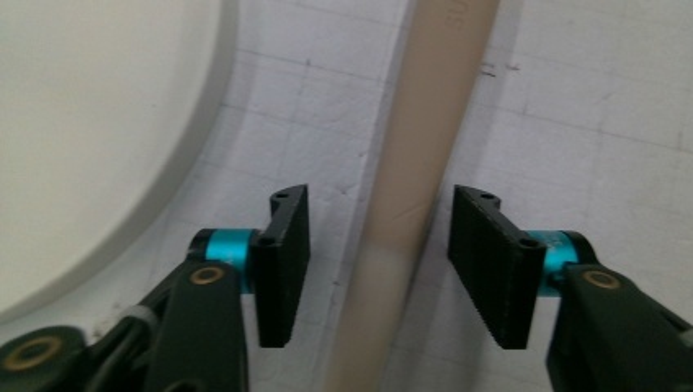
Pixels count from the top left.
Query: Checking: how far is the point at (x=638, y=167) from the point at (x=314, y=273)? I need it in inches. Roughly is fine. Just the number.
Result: 4
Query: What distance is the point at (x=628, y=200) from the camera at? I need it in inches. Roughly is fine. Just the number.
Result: 4
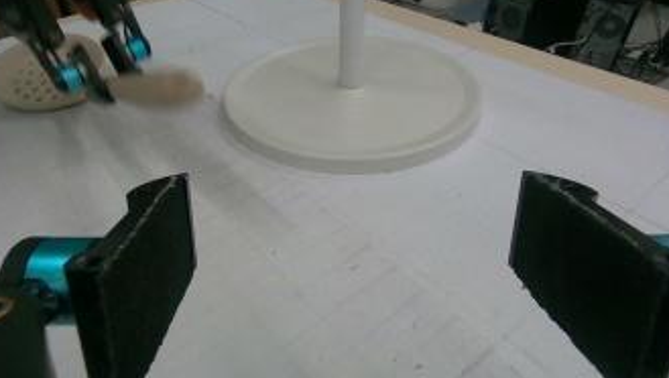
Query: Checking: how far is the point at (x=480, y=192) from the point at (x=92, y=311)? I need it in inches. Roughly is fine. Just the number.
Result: 10
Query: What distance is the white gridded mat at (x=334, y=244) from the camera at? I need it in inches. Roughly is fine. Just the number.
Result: 10
